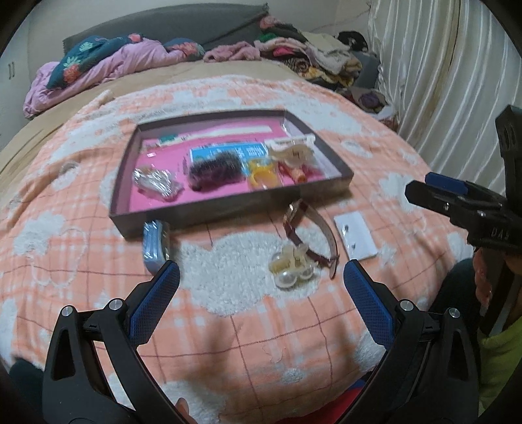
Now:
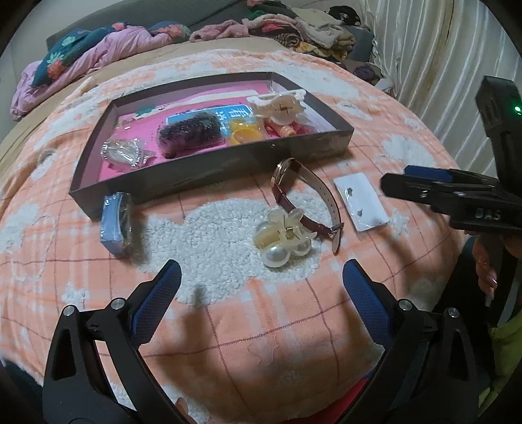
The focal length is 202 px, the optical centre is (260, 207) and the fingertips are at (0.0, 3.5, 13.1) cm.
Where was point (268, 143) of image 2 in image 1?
[283, 188]
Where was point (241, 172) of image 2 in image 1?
[259, 209]
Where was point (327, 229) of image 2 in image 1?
[326, 259]
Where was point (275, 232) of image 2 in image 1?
[286, 261]
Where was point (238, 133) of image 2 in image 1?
[257, 174]
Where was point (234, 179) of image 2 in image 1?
[253, 215]
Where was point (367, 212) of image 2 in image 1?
[359, 245]
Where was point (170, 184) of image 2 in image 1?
[201, 216]
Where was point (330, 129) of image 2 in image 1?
[333, 172]
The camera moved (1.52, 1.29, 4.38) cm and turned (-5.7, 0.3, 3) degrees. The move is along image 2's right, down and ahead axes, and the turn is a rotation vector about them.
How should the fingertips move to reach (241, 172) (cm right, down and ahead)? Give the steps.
Match in image 1: (259, 209)
Lens distortion: small
Without the rotation = (259, 209) rotated by (5.7, -0.3, -3) degrees = (258, 189)
Parallax in x = 258 - 241 = 17 px
Pixels from centre = 258 - 260 = -2 px
Depth = (focal length · move right - pixels from centre · move ahead) / parallax = (202 · 1.52 - (-2) · 4.38) / 17 = (307.04 - (-8.76)) / 17 = 315.8 / 17 = 18.6 cm
Right of the camera = (x - centre x) · depth / focal length = (241 - 260) · 18.6 / 202 = -1.7 cm
Down from the camera = (y - centre y) · depth / focal length = (172 - 207) · 18.6 / 202 = -3.2 cm
From the fingertips = (right, down, depth) - fingertips = (-1.7, -3.2, 18.6) - (0.0, 3.5, 13.1) = (-1.7, -6.7, 5.5) cm
Between the fingers? no
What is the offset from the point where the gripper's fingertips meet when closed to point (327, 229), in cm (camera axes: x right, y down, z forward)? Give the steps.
Match in image 1: (326, 259)
Lens distortion: small
Without the rotation = (326, 259) rotated by (5.7, -0.3, -3) degrees = (326, 235)
Parallax in y = 235 - 229 = 6 px, too small to triangulate
Depth by eye ≈ 16.3 cm
Right of the camera ≈ 5.7 cm
Down from the camera ≈ 1.8 cm
From the fingertips = (right, down, depth) - fingertips = (5.7, 1.8, 16.3) - (0.0, 3.5, 13.1) = (5.7, -1.7, 3.2) cm
Between the fingers? no
